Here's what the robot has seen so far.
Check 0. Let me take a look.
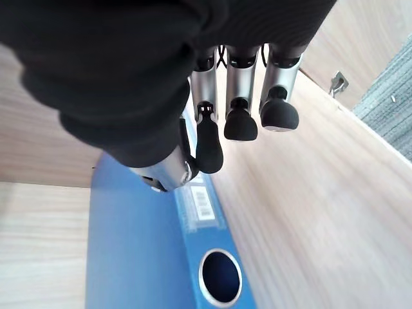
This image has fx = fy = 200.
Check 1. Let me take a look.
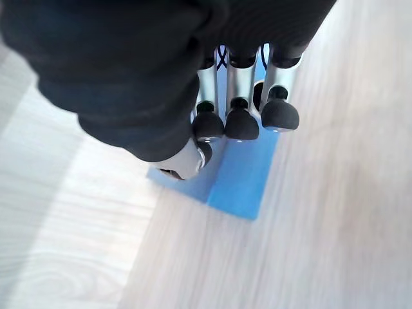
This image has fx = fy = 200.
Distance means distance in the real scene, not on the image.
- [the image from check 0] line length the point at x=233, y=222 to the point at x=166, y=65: 5.8 inches.
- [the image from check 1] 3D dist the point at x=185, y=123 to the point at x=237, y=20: 1.5 inches.
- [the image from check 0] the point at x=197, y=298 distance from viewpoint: 4.7 inches.
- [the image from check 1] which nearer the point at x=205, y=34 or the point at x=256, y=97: The point at x=205, y=34.
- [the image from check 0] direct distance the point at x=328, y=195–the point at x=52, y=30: 6.5 inches.
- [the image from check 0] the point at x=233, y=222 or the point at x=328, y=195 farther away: The point at x=233, y=222.
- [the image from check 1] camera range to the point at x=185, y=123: 3.2 inches.
